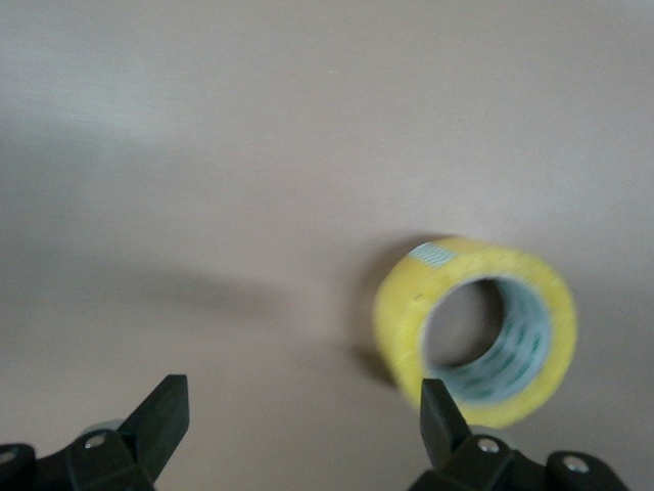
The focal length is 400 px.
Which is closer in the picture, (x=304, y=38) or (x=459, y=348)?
(x=304, y=38)

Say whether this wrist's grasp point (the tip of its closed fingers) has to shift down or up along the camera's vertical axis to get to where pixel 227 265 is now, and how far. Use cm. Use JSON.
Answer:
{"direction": "up", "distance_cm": 5.3}

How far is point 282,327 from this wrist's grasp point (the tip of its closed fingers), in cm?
9.3

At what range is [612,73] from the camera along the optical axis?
10.00 inches

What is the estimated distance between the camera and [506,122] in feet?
0.82

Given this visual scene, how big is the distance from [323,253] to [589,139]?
0.19 m

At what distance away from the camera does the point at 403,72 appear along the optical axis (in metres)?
0.24

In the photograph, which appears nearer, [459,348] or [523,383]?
[523,383]

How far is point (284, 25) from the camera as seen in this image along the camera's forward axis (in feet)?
0.75

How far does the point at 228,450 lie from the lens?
0.26 meters

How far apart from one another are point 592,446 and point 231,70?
362 millimetres

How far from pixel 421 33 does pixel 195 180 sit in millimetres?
162

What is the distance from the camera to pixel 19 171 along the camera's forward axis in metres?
0.22

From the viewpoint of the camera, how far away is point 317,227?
0.813 feet

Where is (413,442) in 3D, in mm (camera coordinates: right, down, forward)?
(58, 135, 277)

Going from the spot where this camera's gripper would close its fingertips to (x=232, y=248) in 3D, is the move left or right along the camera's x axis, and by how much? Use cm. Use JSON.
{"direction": "left", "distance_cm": 5.0}

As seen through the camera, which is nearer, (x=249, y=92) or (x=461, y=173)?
(x=249, y=92)

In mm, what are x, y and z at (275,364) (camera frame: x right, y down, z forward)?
(-36, 75, 257)

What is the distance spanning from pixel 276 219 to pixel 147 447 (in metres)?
0.15

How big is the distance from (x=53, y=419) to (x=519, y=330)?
297mm

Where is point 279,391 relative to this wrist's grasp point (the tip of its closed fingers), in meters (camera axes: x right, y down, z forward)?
(-0.023, 0.031, 0.096)

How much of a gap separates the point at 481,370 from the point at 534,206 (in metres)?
0.11

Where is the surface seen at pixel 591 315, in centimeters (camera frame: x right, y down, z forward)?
(18.4, 4.6, 27.7)

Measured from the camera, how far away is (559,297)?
8.39 inches

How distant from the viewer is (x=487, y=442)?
104 mm
